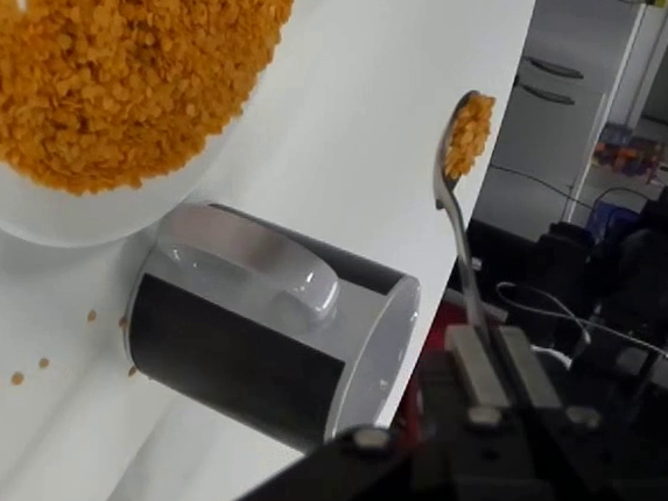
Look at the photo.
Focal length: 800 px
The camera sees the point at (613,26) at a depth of 2.266m.
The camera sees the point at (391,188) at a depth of 0.618m.
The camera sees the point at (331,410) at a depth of 0.297m.
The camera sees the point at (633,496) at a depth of 0.099m.
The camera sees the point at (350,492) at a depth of 0.106m.
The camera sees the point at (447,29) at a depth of 0.606m.
